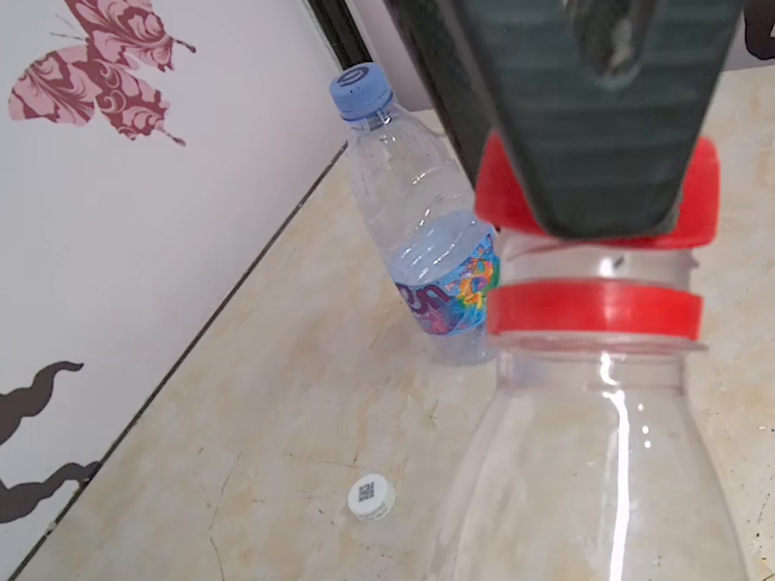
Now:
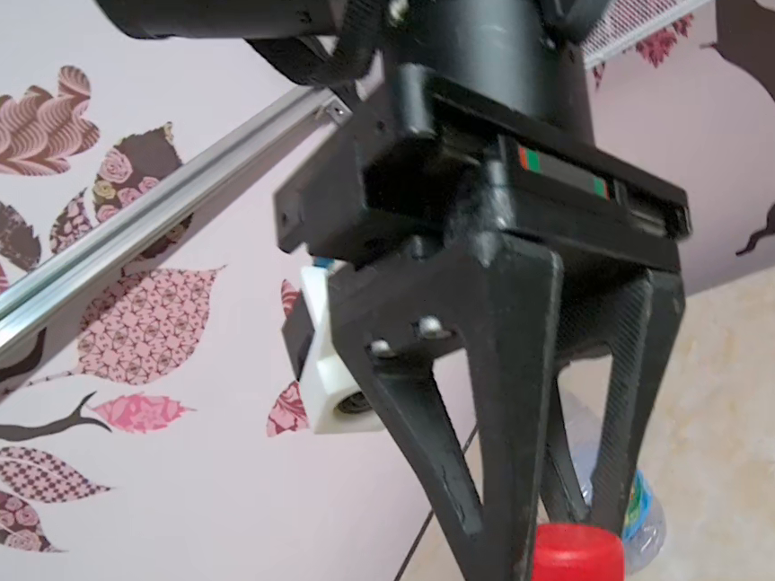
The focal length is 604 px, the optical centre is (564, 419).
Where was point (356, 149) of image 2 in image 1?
moved
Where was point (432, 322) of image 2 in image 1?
moved
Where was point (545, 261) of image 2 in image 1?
moved
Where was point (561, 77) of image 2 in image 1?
moved
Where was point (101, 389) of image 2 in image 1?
out of view
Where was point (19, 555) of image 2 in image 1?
out of view
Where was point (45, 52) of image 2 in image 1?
out of view
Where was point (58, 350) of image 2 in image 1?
out of view
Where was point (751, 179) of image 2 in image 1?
out of view
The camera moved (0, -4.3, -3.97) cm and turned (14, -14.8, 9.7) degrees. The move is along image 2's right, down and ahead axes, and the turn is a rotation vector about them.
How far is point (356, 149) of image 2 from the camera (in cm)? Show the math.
Match in image 1: it moved, so can't triangulate
Depth by eye ≈ 12.5 cm
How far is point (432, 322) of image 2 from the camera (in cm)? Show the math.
Match in image 1: it moved, so can't triangulate
Depth by eye ≈ 13.6 cm
